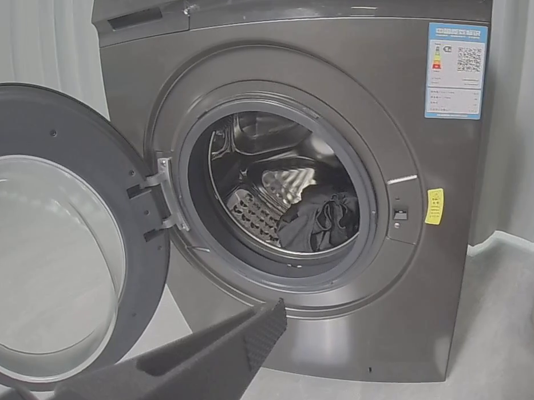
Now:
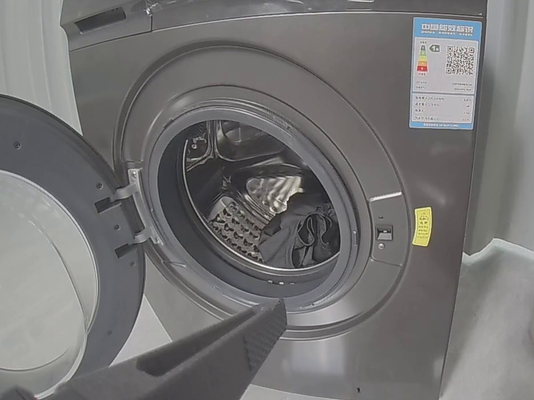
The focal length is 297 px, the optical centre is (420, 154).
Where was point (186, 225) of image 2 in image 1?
[210, 212]
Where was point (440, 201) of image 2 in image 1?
[448, 188]
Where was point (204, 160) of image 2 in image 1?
[221, 154]
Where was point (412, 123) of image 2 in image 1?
[427, 113]
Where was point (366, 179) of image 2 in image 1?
[384, 164]
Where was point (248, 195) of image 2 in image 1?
[262, 188]
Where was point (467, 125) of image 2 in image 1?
[476, 116]
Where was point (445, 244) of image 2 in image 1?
[454, 224]
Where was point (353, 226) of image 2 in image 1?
[373, 207]
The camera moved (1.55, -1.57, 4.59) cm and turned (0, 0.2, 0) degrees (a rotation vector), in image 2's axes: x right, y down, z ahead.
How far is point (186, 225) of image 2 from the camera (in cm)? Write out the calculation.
Same point in image 1: (210, 212)
Lens distortion: too large to triangulate
Estimated depth ≈ 40.4 cm
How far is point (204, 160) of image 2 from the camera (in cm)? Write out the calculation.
Same point in image 1: (221, 154)
Lens distortion: too large to triangulate
Estimated depth ≈ 62.0 cm
